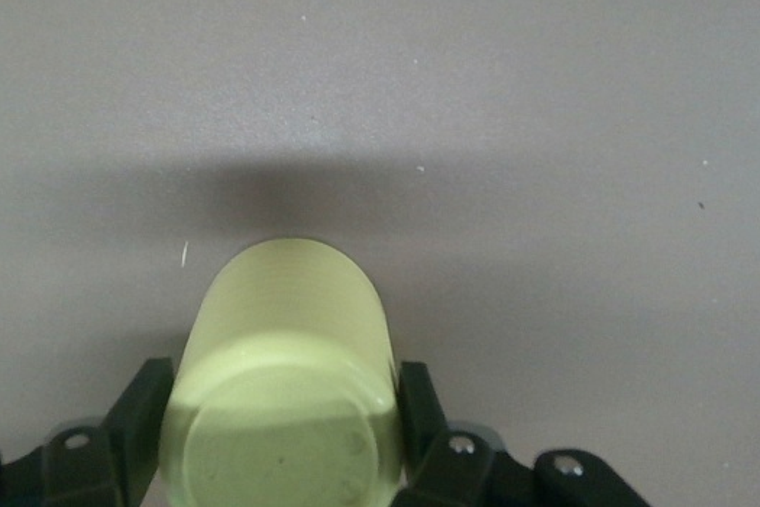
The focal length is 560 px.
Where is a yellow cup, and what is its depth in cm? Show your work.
Position in the image: (283, 422)
Edge pixels: (175, 384), (394, 384)
Apparent size = 394 − 175 = 219 px
Real size ≈ 5.1 cm
Distance from the camera = focal length × real size / apparent size = 560 × 5.1 / 219 = 13.0 cm
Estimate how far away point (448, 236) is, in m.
0.21
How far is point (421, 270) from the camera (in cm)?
21.0
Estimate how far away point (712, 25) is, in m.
0.21
